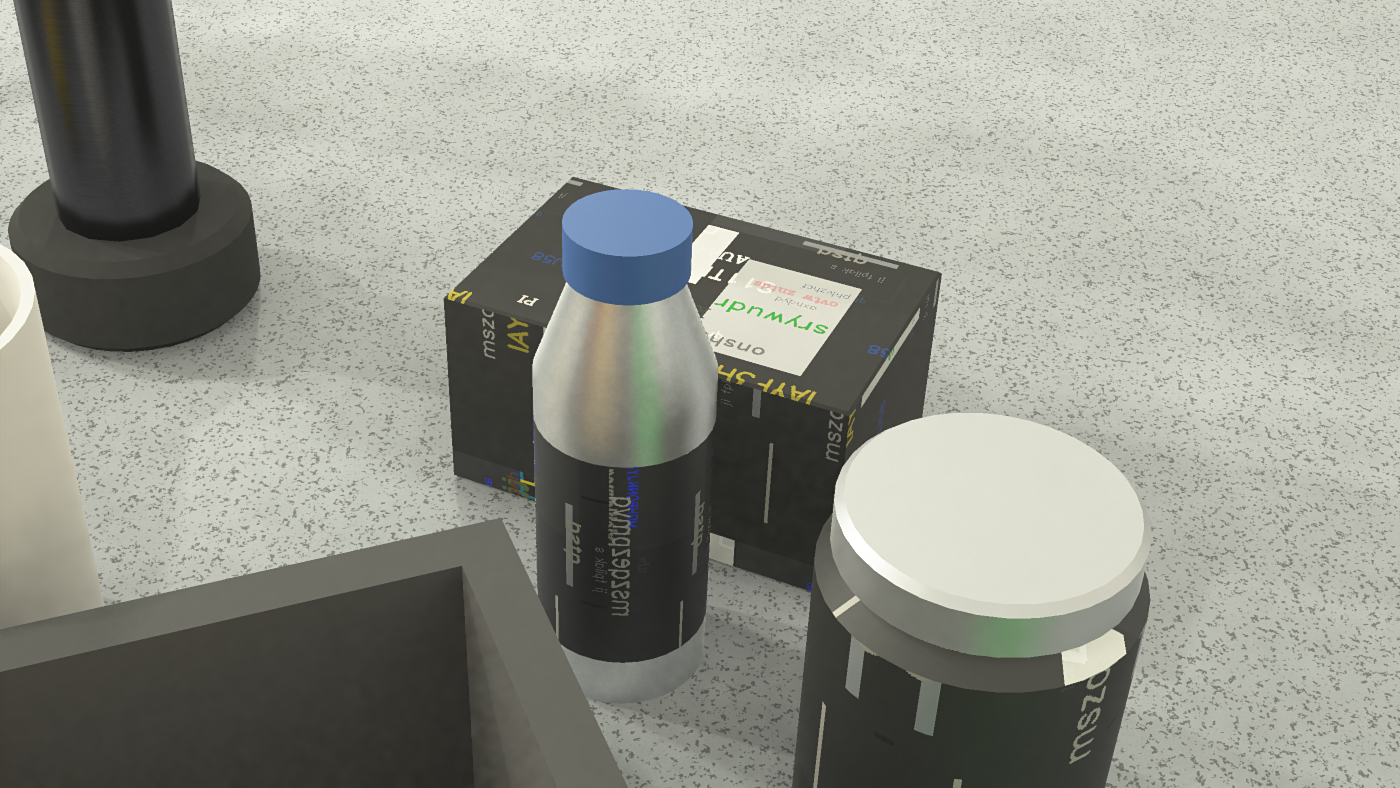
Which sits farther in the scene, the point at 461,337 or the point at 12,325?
the point at 461,337

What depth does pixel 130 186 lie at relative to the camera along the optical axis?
22.27 inches

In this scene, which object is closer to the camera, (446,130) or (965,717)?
(965,717)

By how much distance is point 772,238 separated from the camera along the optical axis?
532 mm

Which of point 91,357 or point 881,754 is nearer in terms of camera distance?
point 881,754

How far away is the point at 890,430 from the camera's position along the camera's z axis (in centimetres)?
40.2

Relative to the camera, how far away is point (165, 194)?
57.5cm

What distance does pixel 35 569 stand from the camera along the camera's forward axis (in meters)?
0.422

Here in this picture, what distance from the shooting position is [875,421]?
1.619ft

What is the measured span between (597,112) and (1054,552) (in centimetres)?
41.2

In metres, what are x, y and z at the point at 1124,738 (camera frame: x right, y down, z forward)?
(0.111, 0.090, 0.463)

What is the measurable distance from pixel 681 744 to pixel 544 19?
442mm

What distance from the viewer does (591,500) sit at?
0.427 metres

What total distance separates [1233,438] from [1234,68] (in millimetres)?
281

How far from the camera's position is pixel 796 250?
527mm

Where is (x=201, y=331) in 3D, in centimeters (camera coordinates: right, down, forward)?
(-16.6, -2.1, 58.9)

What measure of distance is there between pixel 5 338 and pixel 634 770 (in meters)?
0.183

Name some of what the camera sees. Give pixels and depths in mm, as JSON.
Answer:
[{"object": "bottle", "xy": [625, 449], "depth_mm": 416}]
